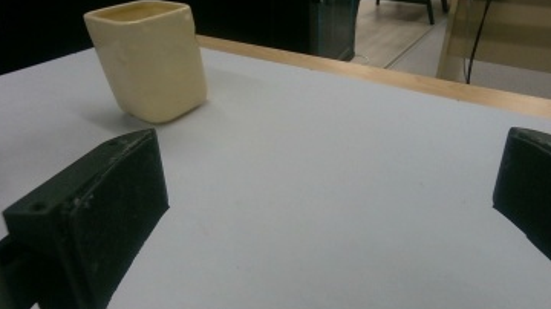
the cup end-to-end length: 138 millimetres
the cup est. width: 98 millimetres
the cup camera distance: 300 millimetres
